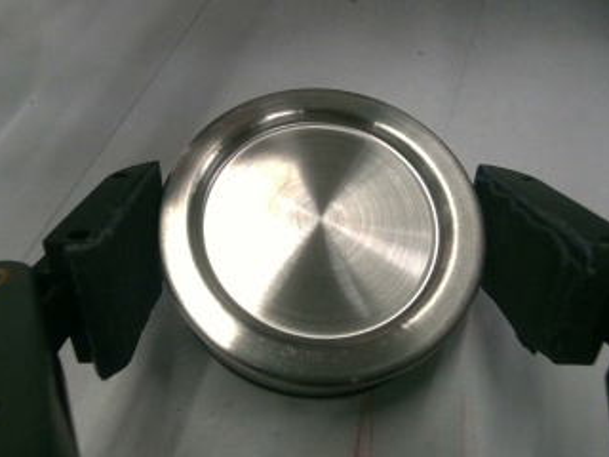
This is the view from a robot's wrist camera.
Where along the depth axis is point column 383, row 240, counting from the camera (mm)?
About 84 mm.

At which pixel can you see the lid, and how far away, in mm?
column 320, row 238, 83 mm

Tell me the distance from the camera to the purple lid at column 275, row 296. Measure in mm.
This image doesn't seem to have a purple lid in it.

